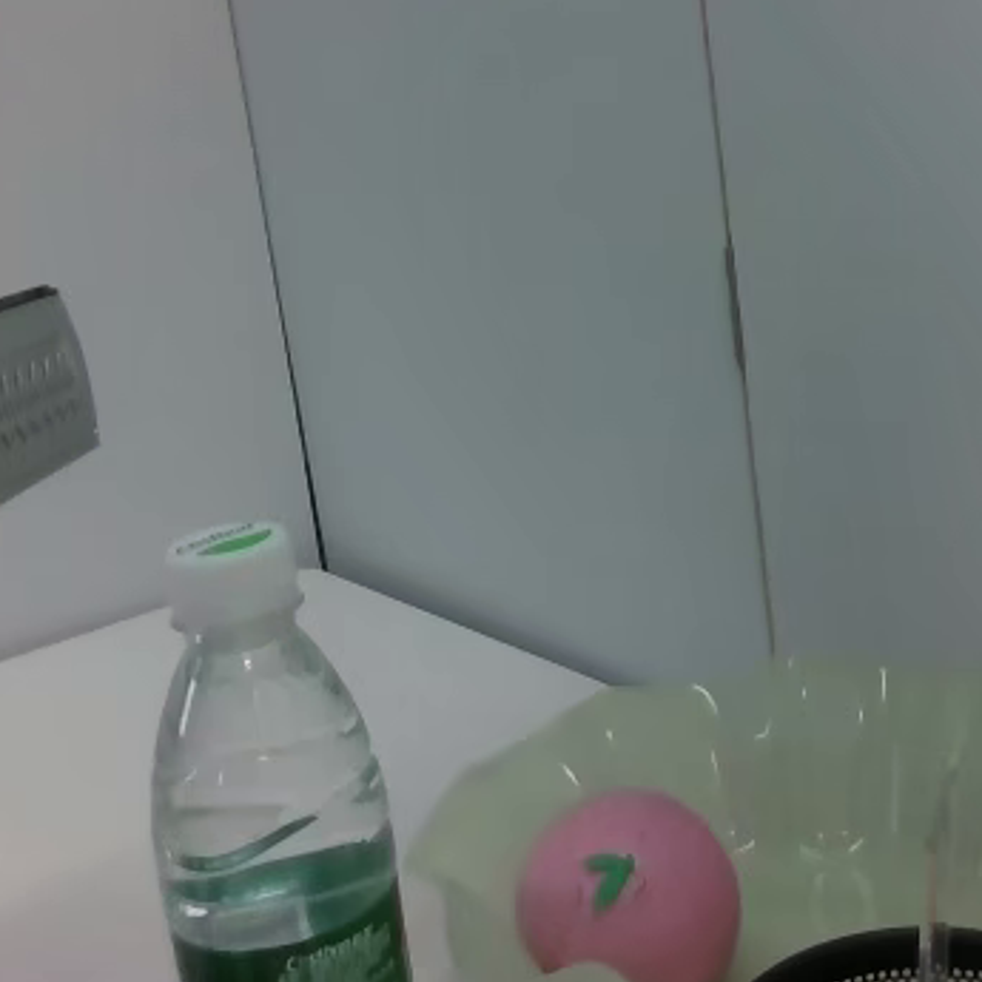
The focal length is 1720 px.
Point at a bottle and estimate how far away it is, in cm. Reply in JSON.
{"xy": [271, 801], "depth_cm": 42.4}
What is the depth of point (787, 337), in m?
0.616
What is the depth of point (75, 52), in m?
0.878
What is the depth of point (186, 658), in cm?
43.4
